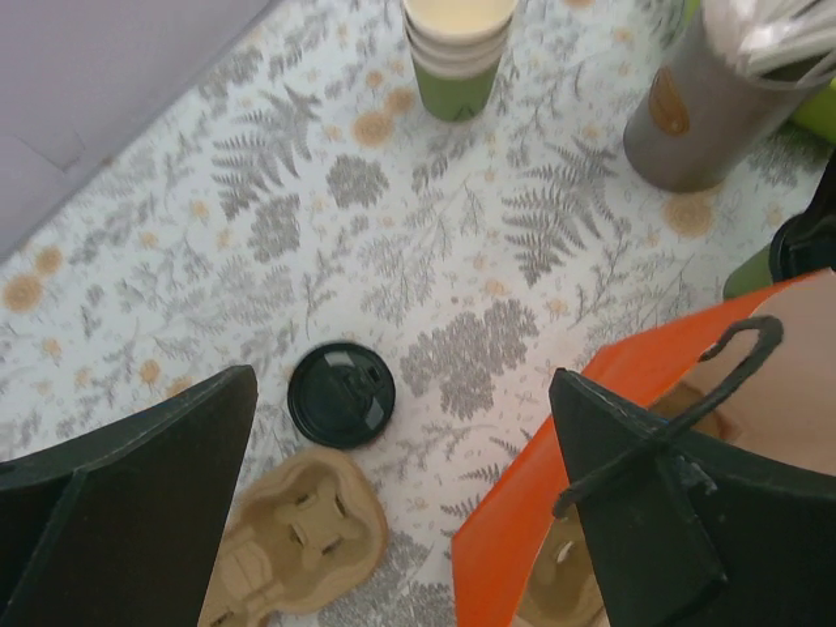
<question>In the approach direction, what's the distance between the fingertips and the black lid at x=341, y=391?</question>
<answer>15.6 centimeters.</answer>
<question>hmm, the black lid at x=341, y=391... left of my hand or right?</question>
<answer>Left.</answer>
